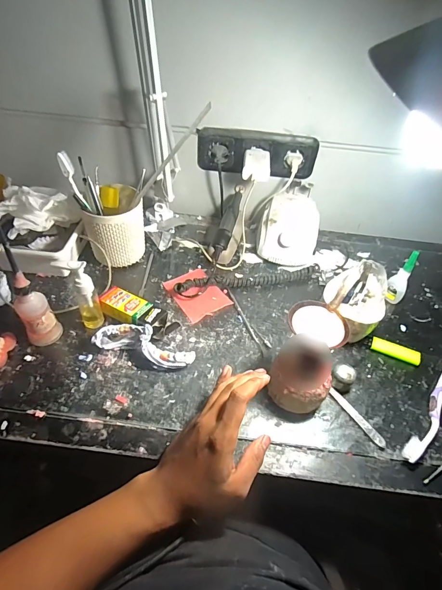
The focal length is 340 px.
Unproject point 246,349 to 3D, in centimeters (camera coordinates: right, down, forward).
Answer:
(3.7, 7.8, 48.4)

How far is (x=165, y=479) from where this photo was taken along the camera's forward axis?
0.34m

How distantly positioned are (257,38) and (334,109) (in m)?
0.17

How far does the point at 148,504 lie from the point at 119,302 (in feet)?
0.87

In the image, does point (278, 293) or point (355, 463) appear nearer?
point (355, 463)

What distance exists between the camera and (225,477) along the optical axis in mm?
323

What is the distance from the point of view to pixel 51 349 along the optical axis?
0.46 metres

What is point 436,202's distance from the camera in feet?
2.24

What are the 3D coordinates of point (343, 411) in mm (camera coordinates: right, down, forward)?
(156, 149, 428)

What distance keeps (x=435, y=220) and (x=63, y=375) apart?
75.6 centimetres

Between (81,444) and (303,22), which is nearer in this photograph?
(81,444)

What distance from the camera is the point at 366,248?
0.67m

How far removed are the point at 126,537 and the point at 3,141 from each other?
0.72m

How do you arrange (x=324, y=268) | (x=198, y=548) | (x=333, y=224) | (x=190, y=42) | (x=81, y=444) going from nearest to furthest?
(x=198, y=548), (x=81, y=444), (x=190, y=42), (x=324, y=268), (x=333, y=224)

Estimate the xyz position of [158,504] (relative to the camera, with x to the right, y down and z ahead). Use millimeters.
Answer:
(-62, 205, 328)

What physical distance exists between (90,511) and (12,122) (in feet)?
2.26

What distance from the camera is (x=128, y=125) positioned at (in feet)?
2.00

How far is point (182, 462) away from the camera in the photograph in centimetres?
33.4

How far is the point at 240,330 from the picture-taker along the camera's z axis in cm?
50.6

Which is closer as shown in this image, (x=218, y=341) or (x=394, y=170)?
(x=218, y=341)

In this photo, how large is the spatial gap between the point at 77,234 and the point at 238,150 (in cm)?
32.3

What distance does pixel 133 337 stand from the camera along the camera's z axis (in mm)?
455

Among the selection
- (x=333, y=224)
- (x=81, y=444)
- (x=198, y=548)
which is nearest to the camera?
(x=198, y=548)
